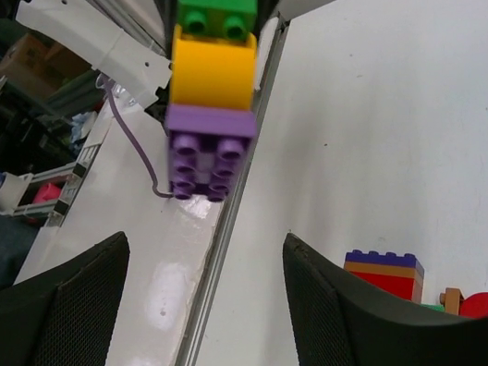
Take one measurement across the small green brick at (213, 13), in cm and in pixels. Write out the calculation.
Actual size: about 3.2 cm
Edges: (177, 9), (255, 19)
Apparent size = sqrt((255 - 177)^2 + (19 - 9)^2) = 79 px
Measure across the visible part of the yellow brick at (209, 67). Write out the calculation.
Actual size: about 3.1 cm
Edges: (173, 64), (253, 71)
Apparent size = sqrt((253 - 173)^2 + (71 - 64)^2) = 80 px
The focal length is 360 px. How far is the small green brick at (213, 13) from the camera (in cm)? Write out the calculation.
Depth = focal length * actual size / apparent size = 360 * 3.2 / 79 = 14.6 cm
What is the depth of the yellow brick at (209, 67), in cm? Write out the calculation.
Depth = focal length * actual size / apparent size = 360 * 3.1 / 80 = 13.9 cm
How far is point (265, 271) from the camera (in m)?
0.443
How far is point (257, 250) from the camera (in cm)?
46.6
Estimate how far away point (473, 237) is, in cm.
32.2
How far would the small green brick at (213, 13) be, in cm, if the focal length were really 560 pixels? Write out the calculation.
Depth = focal length * actual size / apparent size = 560 * 3.2 / 79 = 22.7 cm
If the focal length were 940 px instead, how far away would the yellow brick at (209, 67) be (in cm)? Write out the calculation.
Depth = focal length * actual size / apparent size = 940 * 3.1 / 80 = 36.4 cm
